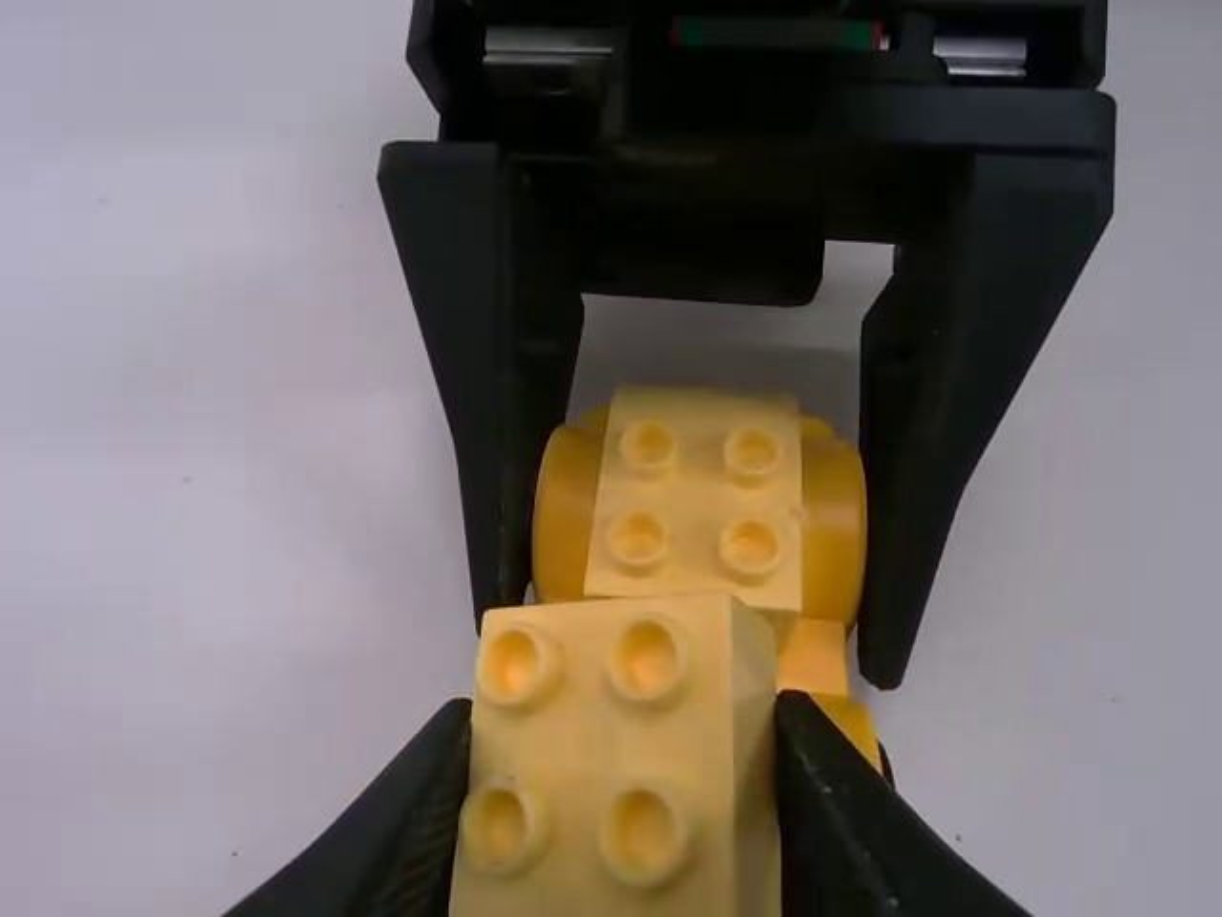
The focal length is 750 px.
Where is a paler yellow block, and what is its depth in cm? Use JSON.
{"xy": [621, 797], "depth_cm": 7.6}
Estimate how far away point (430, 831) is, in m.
0.068
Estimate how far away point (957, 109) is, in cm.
9.7
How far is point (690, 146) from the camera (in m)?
0.103
